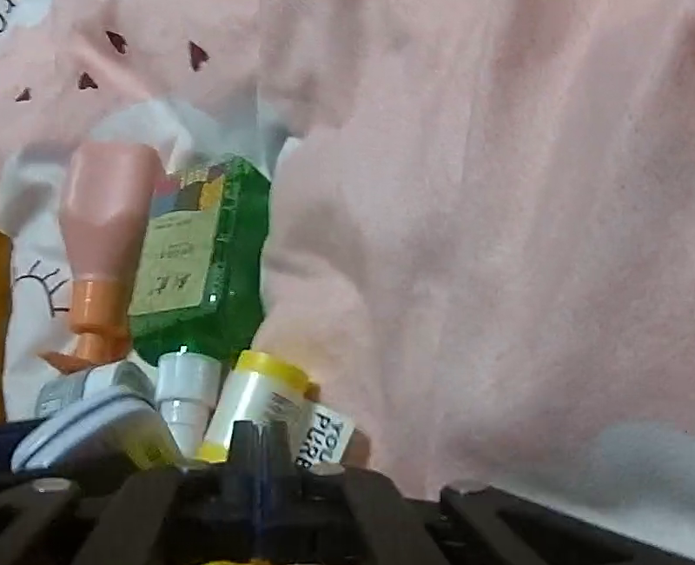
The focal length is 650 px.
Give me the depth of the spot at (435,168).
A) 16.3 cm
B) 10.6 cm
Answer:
A)
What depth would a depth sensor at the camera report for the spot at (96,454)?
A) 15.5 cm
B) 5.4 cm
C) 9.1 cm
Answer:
A)
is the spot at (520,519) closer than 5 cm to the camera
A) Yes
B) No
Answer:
B)
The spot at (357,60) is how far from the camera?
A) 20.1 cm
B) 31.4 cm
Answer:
A)
